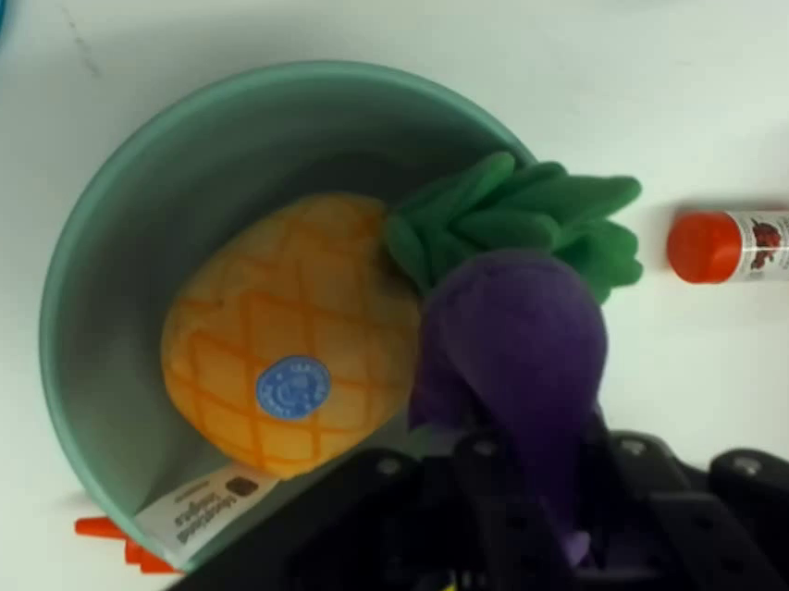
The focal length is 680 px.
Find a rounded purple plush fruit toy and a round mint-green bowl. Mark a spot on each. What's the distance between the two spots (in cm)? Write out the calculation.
Rounded purple plush fruit toy: pixel (522, 341), depth ~ 14.2 cm
Round mint-green bowl: pixel (115, 277), depth ~ 20.4 cm
Difference across the image ~ 11.2 cm
Depth difference = 20.4 - 14.2 = 6.2 cm
Straight-line distance = sqrt(difference across the image**2 + depth difference**2) = sqrt(11.2**2 + 6.2**2) = 12.8 cm
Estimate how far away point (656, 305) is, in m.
0.335
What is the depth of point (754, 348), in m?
0.358
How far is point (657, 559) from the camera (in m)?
0.097
